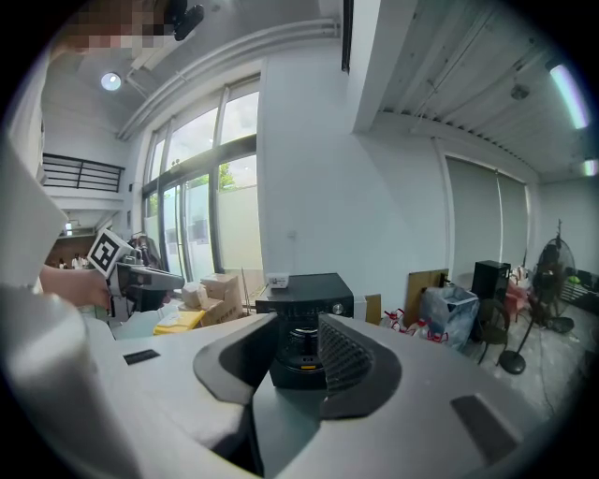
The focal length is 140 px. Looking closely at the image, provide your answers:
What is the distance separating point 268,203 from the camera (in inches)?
63.80

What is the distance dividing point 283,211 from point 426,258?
182.8 cm

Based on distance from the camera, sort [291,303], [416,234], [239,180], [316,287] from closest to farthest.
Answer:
[291,303]
[316,287]
[416,234]
[239,180]

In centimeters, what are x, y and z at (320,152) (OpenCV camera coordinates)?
(24.4, -104.0, 148.9)

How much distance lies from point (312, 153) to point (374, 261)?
143.7 cm

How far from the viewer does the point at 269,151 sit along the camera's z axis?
1.575m

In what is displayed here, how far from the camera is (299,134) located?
1.504 m

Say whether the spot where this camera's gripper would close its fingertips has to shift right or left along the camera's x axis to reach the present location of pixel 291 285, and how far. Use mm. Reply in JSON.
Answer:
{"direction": "left", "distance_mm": 53}

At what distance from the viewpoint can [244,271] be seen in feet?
6.972

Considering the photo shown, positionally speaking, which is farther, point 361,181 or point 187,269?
point 187,269

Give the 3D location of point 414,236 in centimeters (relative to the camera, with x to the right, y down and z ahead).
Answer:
(133.7, -6.7, 139.6)

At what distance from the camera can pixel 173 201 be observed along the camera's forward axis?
2.261 metres

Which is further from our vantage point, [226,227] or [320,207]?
[226,227]

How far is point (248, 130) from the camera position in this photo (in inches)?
76.46

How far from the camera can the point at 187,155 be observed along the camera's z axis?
2158 mm

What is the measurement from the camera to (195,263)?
2.277 m

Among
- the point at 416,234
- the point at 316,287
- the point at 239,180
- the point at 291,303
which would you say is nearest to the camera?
the point at 291,303

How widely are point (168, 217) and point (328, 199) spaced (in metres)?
3.163

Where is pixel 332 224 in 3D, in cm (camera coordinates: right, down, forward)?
(36.4, -19.7, 153.0)

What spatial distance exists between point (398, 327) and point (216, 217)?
8.928ft

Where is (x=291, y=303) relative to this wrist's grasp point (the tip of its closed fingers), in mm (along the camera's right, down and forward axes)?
(-40, 305, 679)

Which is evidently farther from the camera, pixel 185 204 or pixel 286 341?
pixel 185 204

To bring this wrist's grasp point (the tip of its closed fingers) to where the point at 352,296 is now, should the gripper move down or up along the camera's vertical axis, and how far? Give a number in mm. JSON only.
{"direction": "down", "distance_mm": 268}

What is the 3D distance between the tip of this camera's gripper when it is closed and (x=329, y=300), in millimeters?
749

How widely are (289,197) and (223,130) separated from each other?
2.059m

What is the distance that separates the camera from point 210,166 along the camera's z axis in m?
2.068

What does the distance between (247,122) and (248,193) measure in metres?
1.339
